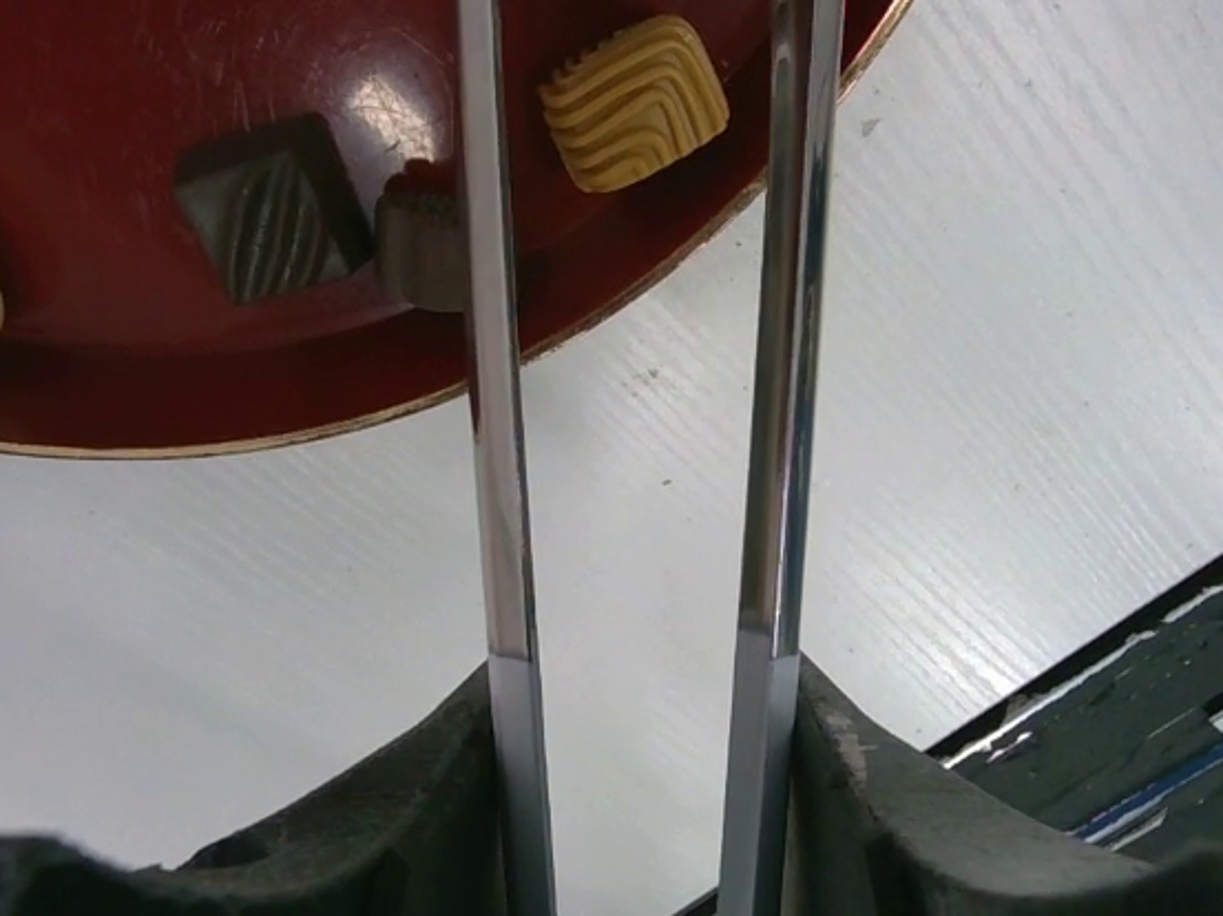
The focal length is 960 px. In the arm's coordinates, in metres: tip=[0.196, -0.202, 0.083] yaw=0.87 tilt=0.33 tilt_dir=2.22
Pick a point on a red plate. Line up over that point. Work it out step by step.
Red plate: pixel (29, 109)
Spot straight below the gripper: (624, 439)
Offset right in the image ≈ -0.101 m
Offset up in the image ≈ 0.070 m
Image right, in the arm's axes = (cos(yaw), sin(yaw)) = (cos(0.87), sin(0.87)) = (0.645, 0.764)
Image up, in the arm's axes = (-sin(yaw), cos(yaw)) = (-0.764, 0.645)
Move = offset right × image right + offset up × image up = -0.101 × (0.645, 0.764) + 0.070 × (-0.764, 0.645) = (-0.119, -0.032) m
New position = tip + move = (0.196, -0.202) + (-0.119, -0.032) = (0.077, -0.234) m
Length of the move = √((-0.119)² + (-0.032)²) = 0.123 m
Lined up before moving (within 0.02 m)? 0.123 ≥ 0.02, so no
